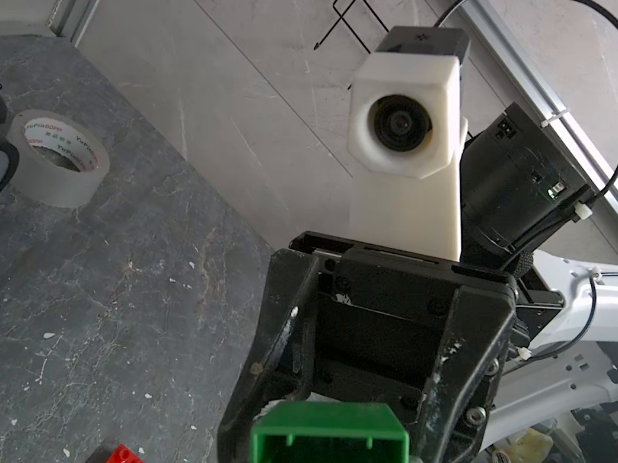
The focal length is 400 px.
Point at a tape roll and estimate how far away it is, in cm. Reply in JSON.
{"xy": [66, 185], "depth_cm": 44.3}
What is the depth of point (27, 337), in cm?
35.7
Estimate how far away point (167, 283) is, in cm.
51.2
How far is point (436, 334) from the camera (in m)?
0.157
